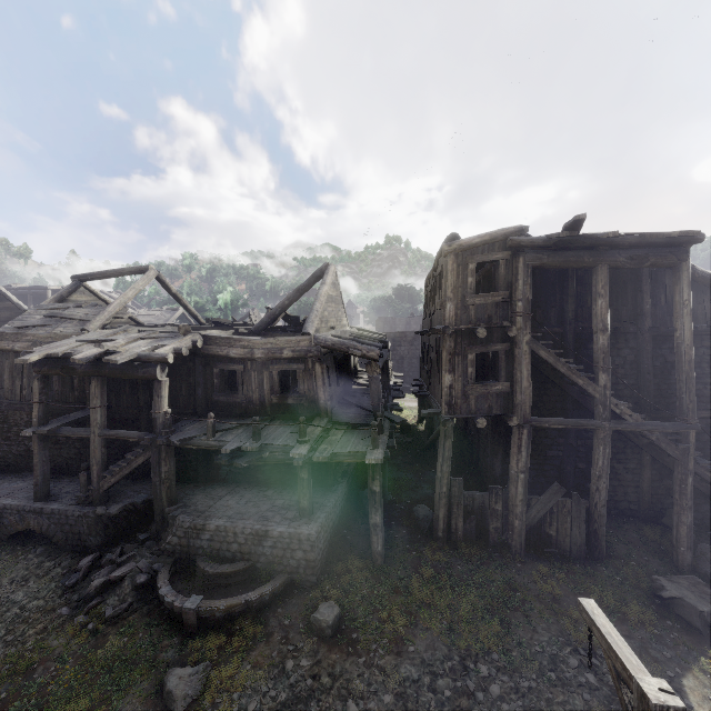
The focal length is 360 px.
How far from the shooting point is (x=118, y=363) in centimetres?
1057

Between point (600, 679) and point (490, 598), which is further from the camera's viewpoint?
point (490, 598)

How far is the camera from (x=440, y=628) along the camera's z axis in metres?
8.86

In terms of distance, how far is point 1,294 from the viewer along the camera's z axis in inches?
1006

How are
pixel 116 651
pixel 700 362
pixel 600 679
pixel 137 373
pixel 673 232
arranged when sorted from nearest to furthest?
pixel 600 679
pixel 116 651
pixel 673 232
pixel 137 373
pixel 700 362

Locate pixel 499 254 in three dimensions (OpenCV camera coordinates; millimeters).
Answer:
(4452, -3111, 11000)

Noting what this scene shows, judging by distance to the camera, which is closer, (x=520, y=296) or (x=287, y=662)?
(x=287, y=662)

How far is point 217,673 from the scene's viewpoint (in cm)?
792

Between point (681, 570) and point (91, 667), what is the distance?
15.9 m

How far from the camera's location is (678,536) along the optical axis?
416 inches

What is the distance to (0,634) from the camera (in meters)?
9.11

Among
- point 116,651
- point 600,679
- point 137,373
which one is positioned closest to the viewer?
point 600,679

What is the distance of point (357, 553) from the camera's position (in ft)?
36.7

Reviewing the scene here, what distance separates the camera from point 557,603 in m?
9.48

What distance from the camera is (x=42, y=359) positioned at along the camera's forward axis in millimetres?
12125

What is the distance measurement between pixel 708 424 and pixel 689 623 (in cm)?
673

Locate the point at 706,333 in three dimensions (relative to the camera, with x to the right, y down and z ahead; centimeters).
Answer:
(1206, -75, 1223)

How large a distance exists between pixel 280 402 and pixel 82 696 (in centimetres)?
843

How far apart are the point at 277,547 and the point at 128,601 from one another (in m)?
4.20

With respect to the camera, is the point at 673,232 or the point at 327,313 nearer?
the point at 673,232

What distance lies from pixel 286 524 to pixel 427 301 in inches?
500

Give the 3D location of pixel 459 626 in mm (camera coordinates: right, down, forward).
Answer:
(2548, 6634, 8719)

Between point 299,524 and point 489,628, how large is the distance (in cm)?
557
